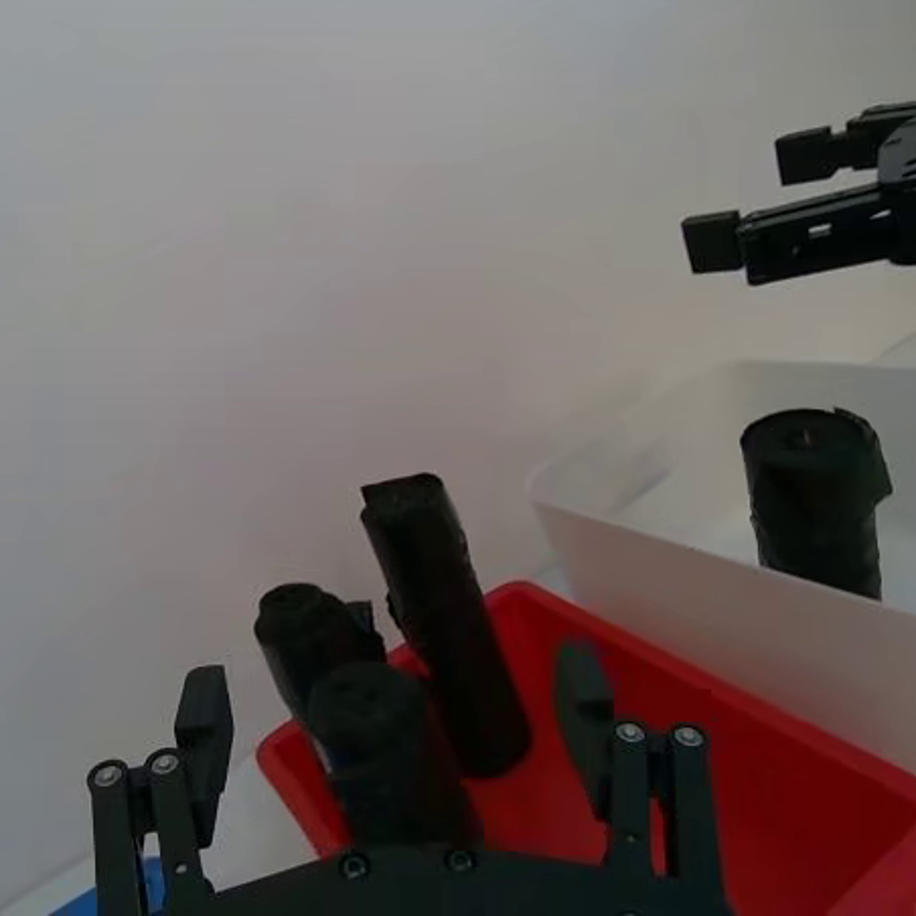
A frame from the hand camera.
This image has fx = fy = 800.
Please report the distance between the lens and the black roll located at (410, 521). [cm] roughly 36.9 cm
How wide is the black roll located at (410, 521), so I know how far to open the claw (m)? roughly 0.041 m
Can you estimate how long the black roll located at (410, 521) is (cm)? roughly 16.4 cm
